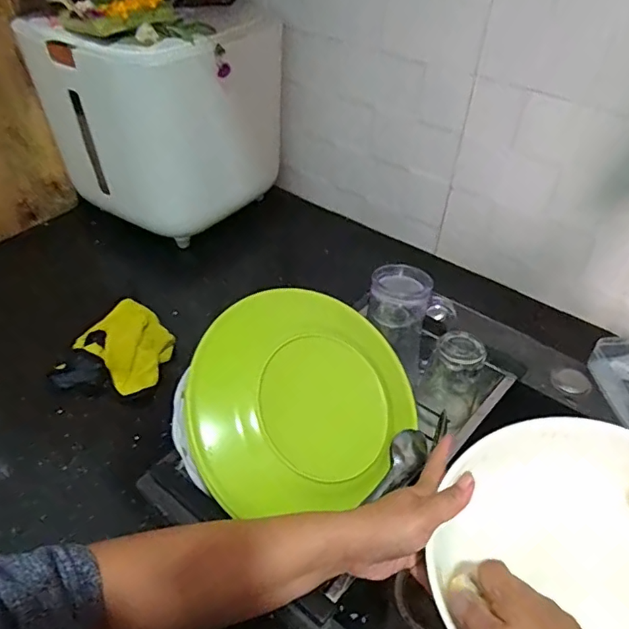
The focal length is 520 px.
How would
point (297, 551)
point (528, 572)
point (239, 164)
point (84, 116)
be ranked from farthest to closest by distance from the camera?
point (239, 164)
point (84, 116)
point (528, 572)
point (297, 551)

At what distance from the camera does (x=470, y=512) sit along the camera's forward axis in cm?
44.7

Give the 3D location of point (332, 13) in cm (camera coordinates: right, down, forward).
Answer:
(2.3, -37.3, 71.8)

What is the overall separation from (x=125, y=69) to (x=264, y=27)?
0.200 meters

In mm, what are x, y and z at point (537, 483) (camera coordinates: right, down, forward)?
(197, 150, 447)

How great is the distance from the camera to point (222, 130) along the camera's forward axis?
2.405 feet

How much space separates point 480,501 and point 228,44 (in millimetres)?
565

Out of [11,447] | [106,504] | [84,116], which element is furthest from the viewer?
[84,116]

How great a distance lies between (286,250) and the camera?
77.5 centimetres

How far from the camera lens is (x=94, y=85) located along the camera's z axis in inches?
23.96

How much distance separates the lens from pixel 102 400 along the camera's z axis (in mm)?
549

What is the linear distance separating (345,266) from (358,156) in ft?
0.536

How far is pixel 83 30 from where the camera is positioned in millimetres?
596

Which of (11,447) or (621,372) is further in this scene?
(621,372)

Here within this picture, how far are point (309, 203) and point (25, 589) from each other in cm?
66.1

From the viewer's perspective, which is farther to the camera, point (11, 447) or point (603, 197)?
point (603, 197)

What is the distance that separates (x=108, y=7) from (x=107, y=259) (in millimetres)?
303

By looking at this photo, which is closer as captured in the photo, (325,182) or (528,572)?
(528,572)

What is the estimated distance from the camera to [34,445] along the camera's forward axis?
51.7cm

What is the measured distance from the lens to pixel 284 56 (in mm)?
745

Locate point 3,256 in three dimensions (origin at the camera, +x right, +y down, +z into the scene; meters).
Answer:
(-0.450, -0.079, 0.774)

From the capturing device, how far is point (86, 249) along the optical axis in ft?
2.524

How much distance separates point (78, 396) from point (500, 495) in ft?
1.431
